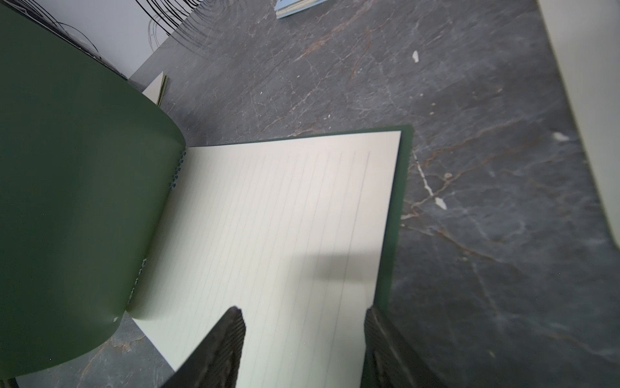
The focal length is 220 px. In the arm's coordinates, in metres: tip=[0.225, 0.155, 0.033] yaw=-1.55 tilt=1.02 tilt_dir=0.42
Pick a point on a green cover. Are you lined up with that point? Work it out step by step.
Green cover: at (91, 144)
Spot straight below the gripper: (331, 315)
Error right in the picture ~ -0.153 m
Error up in the picture ~ 0.105 m
Picture right, in the arm's axes = (cos(yaw), sin(yaw)) = (cos(-1.55), sin(-1.55)) = (0.021, -1.000)
Picture up, in the arm's axes = (-sin(yaw), cos(yaw)) = (1.000, 0.021)
Move = error right * picture right + error up * picture up = -0.153 * (0.021, -1.000) + 0.105 * (1.000, 0.021) = (0.102, 0.155) m
New position = tip + move = (0.225, 0.155) + (0.102, 0.155) = (0.327, 0.310) m
Length of the move = sqrt(0.102**2 + 0.155**2) = 0.186 m
Lined up (within 0.02 m)? 0.186 >= 0.02, so no
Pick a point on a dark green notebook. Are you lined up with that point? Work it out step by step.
Dark green notebook: at (261, 227)
Spot straight below the gripper: (331, 315)
Error right in the picture ~ -0.054 m
Error up in the picture ~ 0.053 m
Picture right, in the arm's axes = (cos(yaw), sin(yaw)) = (cos(-1.55), sin(-1.55)) = (0.021, -1.000)
Picture up, in the arm's axes = (-sin(yaw), cos(yaw)) = (1.000, 0.021)
Move = error right * picture right + error up * picture up = -0.054 * (0.021, -1.000) + 0.053 * (1.000, 0.021) = (0.052, 0.055) m
New position = tip + move = (0.225, 0.155) + (0.052, 0.055) = (0.277, 0.210) m
Length of the move = sqrt(0.052**2 + 0.055**2) = 0.076 m
Lined up (within 0.02 m)? 0.076 >= 0.02, so no
